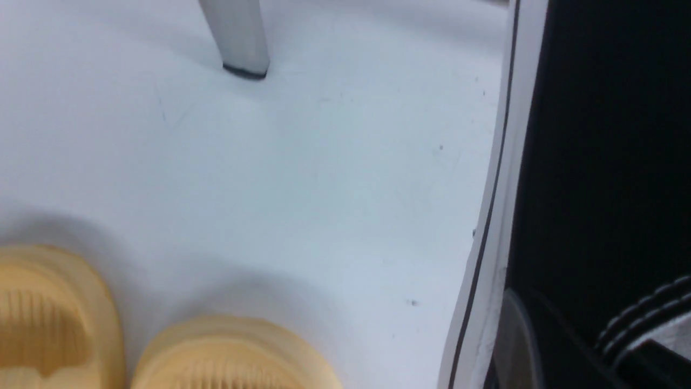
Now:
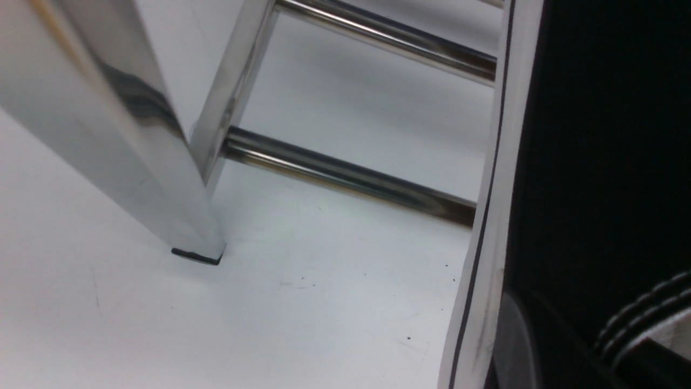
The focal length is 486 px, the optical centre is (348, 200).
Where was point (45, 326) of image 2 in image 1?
[120, 133]
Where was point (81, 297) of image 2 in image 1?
[148, 109]
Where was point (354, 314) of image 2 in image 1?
[389, 123]
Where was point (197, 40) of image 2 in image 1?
out of view
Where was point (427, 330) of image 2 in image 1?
[458, 137]
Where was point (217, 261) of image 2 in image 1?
[262, 77]
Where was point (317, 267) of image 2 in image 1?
[353, 82]
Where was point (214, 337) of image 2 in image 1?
[265, 143]
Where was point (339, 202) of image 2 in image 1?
[371, 21]
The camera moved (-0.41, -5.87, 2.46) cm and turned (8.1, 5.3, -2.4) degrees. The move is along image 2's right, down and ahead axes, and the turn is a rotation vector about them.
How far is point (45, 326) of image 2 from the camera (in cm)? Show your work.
Match in image 1: (120, 133)
Lens distortion: small
Without the rotation = (120, 133) rotated by (-8.1, -5.3, 2.4) degrees = (67, 190)
Shift in y = 190 − 326 = -136 px
Pixels from centre = 190 − 200 = -10 px
Depth = (focal length × move down − pixels from centre × move ahead) / shift = (486 × (-5.87) − (-10) × 2.46) / (-136) = (-2852.82 − (-24.6)) / (-136) = -2828.22 / (-136) = 20.8 cm
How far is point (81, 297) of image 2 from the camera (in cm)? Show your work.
Match in image 1: (148, 109)
Lens distortion: small
Without the rotation = (148, 109) rotated by (-8.1, -5.3, 2.4) degrees = (100, 167)
Shift in y = 167 − 297 = -130 px
Pixels from centre = 167 − 200 = -33 px
Depth = (focal length × move down − pixels from centre × move ahead) / shift = (486 × (-5.87) − (-33) × 2.46) / (-130) = (-2852.82 − (-81.18)) / (-130) = -2771.64 / (-130) = 21.3 cm
